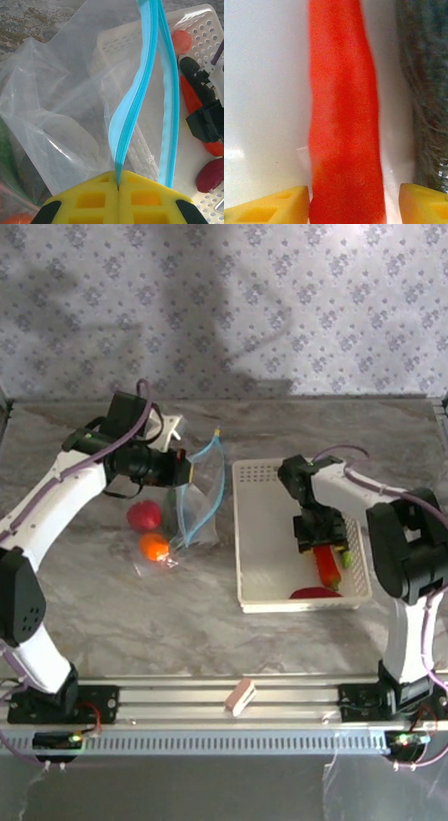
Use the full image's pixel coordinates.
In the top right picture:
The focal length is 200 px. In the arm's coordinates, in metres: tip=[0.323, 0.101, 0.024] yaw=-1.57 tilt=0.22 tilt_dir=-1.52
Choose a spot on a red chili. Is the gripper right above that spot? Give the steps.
Red chili: pixel (344, 125)
Going straight down, the gripper lands at: (354, 194)
Gap right in the image ≈ -0.004 m
Gap up in the image ≈ 0.040 m
Image right, in the arm's axes = (cos(yaw), sin(yaw)) = (cos(-1.57), sin(-1.57)) = (0.001, -1.000)
Image up, in the arm's axes = (-sin(yaw), cos(yaw)) = (1.000, 0.001)
Move = gap right × image right + gap up × image up = -0.004 × (0.001, -1.000) + 0.040 × (1.000, 0.001) = (0.040, 0.004) m
Target = tip + move = (0.323, 0.101) + (0.040, 0.004) = (0.363, 0.105) m
Length of the move = √(0.040² + 0.004²) = 0.040 m
Lined up (within 0.02 m)? 0.040 ≥ 0.02, so no
